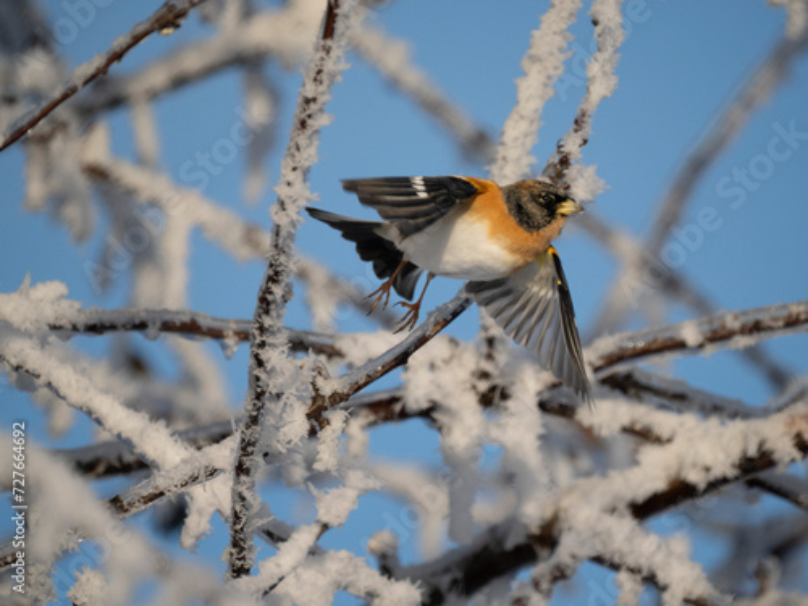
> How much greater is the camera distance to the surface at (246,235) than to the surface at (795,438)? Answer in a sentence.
Along the viewing axis, the surface at (246,235) lies beyond the surface at (795,438) by 25.3 centimeters.
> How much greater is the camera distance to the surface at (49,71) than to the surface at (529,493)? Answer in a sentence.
Along the viewing axis, the surface at (49,71) lies beyond the surface at (529,493) by 11.8 centimeters.
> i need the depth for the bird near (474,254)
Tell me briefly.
The depth of the bird near (474,254) is 57.8 centimeters.
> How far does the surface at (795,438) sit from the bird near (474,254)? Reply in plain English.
Straight-line distance, the bird near (474,254) to the surface at (795,438): 18.2 centimeters.
